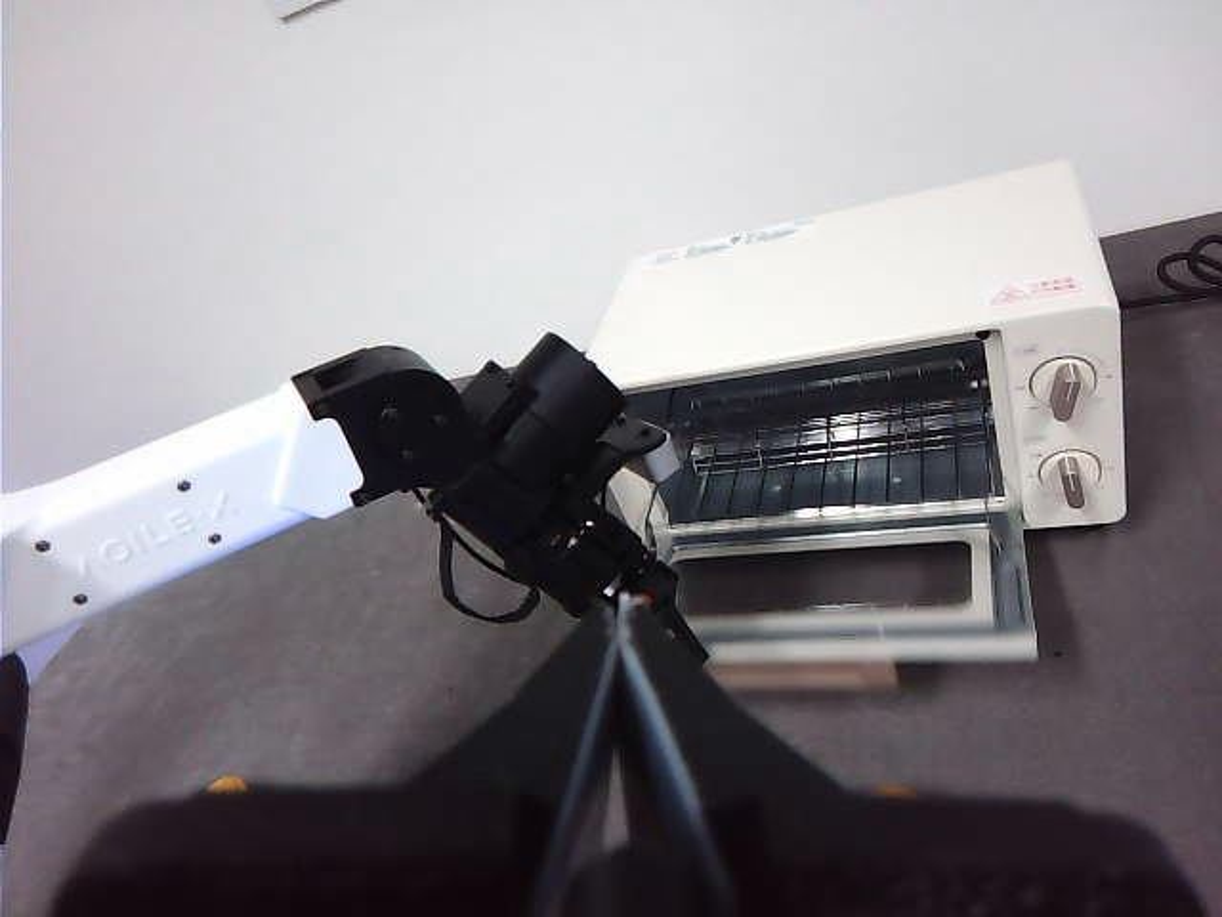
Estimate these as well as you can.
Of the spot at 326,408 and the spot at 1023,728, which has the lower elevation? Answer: The spot at 1023,728
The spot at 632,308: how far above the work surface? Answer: 20.1 cm
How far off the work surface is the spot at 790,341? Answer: 20.2 cm
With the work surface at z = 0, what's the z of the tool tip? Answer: 41.7 cm
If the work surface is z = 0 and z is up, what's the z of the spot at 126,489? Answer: 35.7 cm
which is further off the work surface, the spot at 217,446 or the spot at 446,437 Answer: The spot at 217,446
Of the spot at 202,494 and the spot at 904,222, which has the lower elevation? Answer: The spot at 904,222
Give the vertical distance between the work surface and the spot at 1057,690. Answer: 0.0 cm
